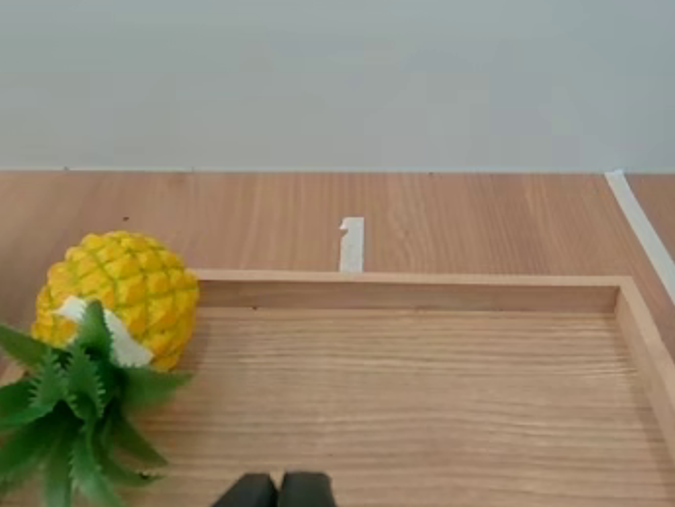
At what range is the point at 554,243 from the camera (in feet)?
1.342

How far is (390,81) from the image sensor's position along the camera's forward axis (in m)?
0.455

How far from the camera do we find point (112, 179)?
48.7 centimetres

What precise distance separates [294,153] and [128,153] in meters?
0.105

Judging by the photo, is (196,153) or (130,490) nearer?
(130,490)

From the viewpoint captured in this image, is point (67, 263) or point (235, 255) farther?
point (235, 255)

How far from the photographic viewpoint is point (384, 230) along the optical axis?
42.6 cm

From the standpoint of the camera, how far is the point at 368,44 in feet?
1.458

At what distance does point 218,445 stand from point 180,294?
5.9 centimetres

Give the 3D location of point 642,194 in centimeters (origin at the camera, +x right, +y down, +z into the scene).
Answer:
(18.5, -3.6, 45.5)

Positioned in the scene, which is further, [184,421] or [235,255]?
[235,255]

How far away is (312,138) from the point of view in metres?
0.477

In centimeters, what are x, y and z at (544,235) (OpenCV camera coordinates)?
(11.4, -1.0, 41.5)

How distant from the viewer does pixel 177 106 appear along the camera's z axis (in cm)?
47.1

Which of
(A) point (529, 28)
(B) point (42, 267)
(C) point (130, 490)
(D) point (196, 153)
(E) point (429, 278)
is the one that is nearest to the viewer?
(C) point (130, 490)

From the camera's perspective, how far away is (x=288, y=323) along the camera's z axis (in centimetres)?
34.1

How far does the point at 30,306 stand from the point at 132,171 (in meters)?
0.148

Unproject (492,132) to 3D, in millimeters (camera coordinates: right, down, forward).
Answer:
(95, -74, 469)

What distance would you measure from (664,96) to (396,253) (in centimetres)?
19.5

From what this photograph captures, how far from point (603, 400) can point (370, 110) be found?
239 millimetres

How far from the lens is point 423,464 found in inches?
10.64

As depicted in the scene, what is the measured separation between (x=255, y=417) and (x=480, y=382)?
92 mm

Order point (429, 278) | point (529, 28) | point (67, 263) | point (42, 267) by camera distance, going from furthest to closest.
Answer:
point (529, 28), point (42, 267), point (429, 278), point (67, 263)
